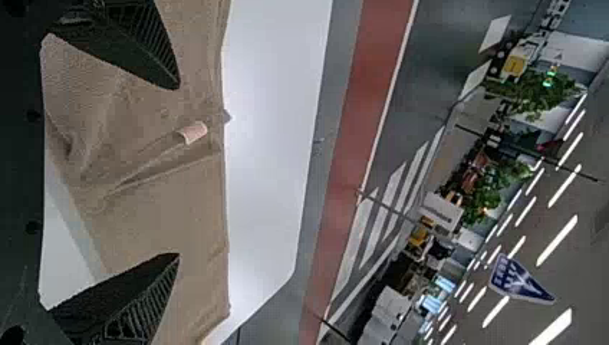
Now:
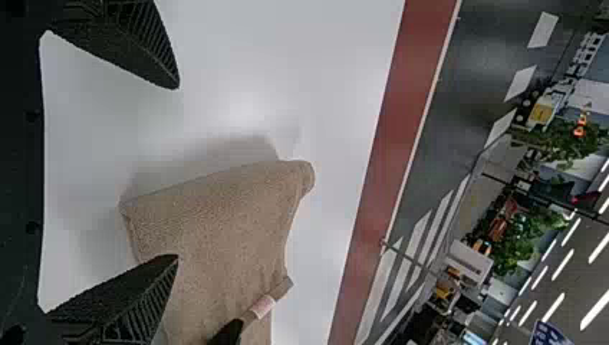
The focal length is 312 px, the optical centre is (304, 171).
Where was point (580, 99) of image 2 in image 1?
[552, 52]
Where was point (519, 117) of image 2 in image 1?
[493, 69]
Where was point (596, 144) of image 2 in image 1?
[564, 95]
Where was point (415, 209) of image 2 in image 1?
[390, 160]
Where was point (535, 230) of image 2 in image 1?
[503, 181]
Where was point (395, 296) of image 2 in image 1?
[372, 247]
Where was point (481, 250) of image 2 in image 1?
[453, 201]
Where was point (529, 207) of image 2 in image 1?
[498, 160]
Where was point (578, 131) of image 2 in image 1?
[547, 82]
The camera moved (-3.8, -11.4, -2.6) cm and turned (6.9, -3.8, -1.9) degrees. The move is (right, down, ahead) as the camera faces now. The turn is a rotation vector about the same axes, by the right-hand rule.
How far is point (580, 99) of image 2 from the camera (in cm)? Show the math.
Same point in image 1: (552, 52)
Lens distortion: small
Without the rotation = (552, 52) rotated by (-6.9, 3.8, 1.9) degrees = (581, 97)
Parallax in y = 97 - 99 = -2 px, too small to triangulate
Estimated depth ≈ 1183.0 cm
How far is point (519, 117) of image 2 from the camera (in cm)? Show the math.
Same point in image 1: (493, 69)
Lens distortion: small
Without the rotation = (493, 69) rotated by (-6.9, 3.8, 1.9) degrees = (519, 112)
Parallax in y = 112 - 117 = -5 px, too small to triangulate
Estimated depth ≈ 752.9 cm
